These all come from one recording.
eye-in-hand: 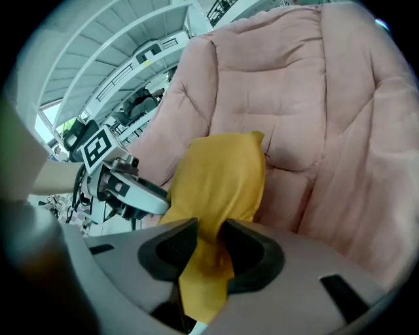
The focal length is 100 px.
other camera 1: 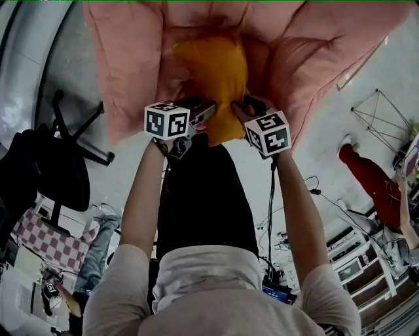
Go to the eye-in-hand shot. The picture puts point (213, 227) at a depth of 10.5 centimeters.
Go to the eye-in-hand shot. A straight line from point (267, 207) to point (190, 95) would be 42.1 centimeters long.
